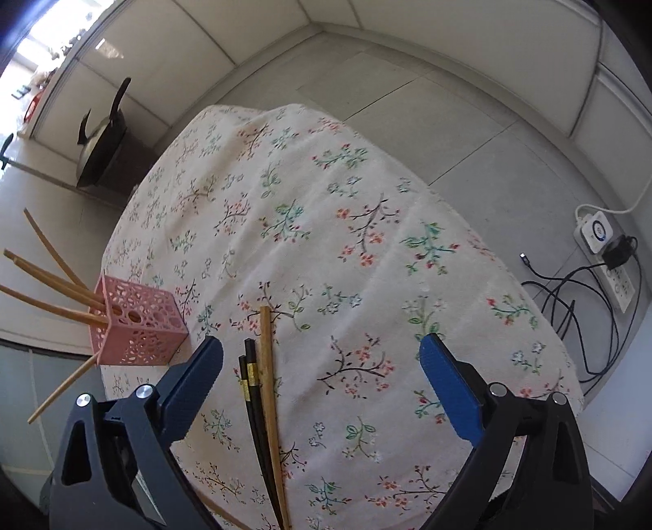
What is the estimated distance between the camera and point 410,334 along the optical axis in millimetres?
162

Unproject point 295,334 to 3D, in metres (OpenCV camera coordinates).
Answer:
(-0.021, 0.052, 0.195)

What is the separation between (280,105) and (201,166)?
579 mm

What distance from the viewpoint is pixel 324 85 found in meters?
0.65

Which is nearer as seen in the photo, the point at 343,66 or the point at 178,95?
the point at 343,66

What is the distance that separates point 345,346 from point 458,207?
382 mm

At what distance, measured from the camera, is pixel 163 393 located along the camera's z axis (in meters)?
0.07

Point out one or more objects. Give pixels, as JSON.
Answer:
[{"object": "dark wok", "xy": [100, 147]}, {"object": "power strip", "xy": [603, 253]}]

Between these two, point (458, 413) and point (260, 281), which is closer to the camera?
point (458, 413)

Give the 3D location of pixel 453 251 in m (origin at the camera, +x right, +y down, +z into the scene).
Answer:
(0.093, -0.013, 0.161)

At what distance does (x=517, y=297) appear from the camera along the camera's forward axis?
0.457 feet

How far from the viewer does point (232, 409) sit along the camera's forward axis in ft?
0.66

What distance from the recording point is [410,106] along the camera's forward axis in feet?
1.68

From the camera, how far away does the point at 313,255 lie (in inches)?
8.07

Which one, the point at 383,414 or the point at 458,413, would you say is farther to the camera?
the point at 383,414

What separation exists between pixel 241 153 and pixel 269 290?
7.42 inches

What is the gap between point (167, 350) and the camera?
0.776 ft

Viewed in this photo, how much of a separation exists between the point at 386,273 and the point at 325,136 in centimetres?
15.8
